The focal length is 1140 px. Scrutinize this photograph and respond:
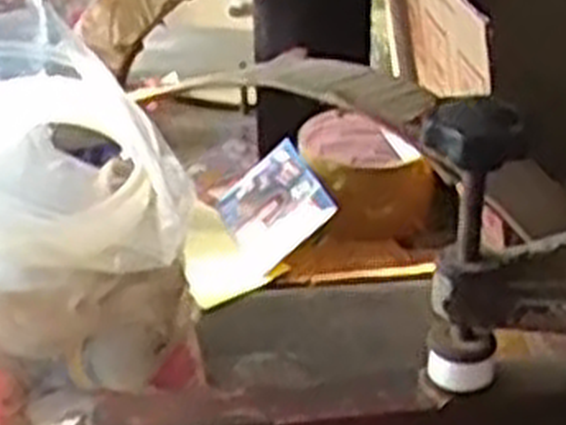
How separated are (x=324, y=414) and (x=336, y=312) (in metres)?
0.205

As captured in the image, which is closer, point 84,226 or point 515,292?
point 515,292

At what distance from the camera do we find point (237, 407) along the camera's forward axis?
393 millimetres

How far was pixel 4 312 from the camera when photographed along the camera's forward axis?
1.470 feet

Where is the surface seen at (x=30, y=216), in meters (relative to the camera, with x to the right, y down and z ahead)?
(-0.096, 0.001, 0.441)

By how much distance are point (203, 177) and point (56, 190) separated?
248 mm

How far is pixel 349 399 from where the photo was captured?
1.292 ft

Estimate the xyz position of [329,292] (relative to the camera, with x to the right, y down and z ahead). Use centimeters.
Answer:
(2.5, 4.2, 60.6)

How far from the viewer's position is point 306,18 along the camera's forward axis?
0.689 meters

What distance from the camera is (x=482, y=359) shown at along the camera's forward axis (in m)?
0.389

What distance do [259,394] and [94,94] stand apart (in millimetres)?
158

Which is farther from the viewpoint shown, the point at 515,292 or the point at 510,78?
the point at 510,78

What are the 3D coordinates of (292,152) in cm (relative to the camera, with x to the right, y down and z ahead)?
(0.5, -3.6, 68.0)

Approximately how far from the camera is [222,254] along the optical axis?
61.6cm

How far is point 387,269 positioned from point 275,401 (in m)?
0.234

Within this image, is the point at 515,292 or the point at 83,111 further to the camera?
the point at 83,111

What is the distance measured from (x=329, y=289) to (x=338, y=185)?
78mm

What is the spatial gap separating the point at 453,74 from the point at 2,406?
0.278 metres

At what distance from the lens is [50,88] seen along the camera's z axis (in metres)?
0.496

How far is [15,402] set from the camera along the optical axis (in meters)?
0.482

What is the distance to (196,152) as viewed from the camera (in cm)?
77.8

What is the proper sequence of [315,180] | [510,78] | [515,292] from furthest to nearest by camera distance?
[510,78] → [315,180] → [515,292]

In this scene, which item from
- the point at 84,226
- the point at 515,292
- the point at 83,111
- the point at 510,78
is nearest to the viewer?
the point at 515,292
